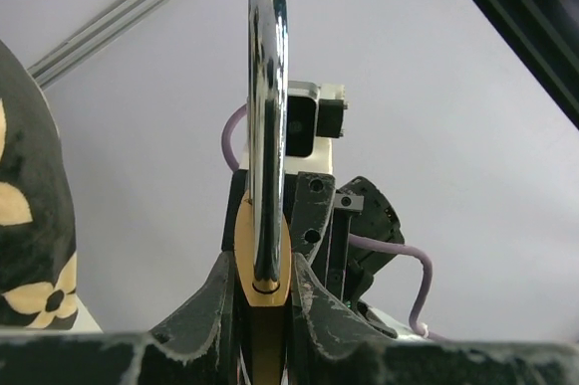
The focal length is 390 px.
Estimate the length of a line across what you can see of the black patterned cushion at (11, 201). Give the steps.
Actual size ~ 31.2 cm
Edges: (11, 53), (11, 324)
Size in pixels = 324 - 53 = 271 px
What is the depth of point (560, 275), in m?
0.688
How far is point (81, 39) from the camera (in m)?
0.726
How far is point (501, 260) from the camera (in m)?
0.691
